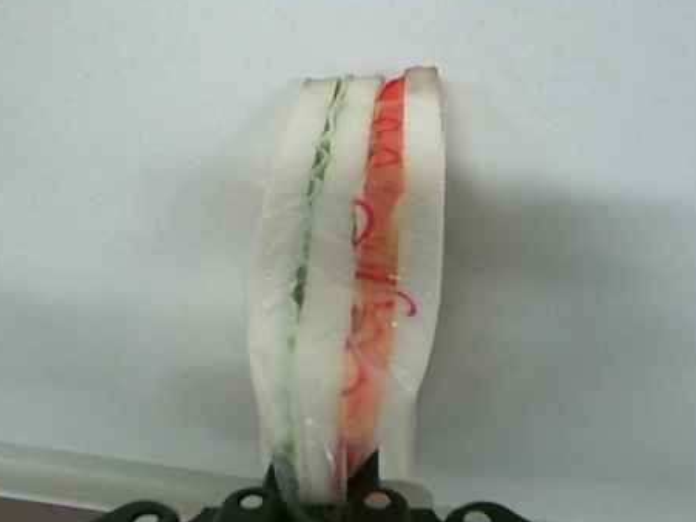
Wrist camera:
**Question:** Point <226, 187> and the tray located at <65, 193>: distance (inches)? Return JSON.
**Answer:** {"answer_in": 2.4}

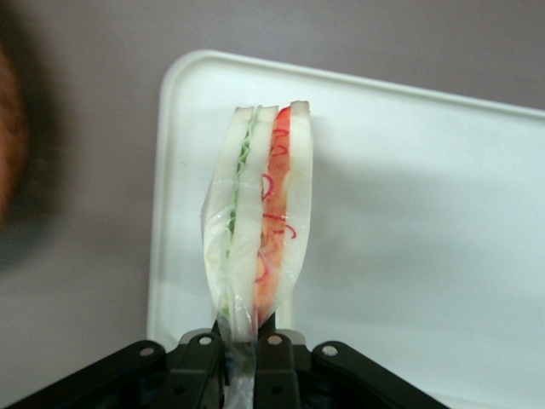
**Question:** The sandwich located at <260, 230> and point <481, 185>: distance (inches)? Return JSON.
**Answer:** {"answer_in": 7.1}

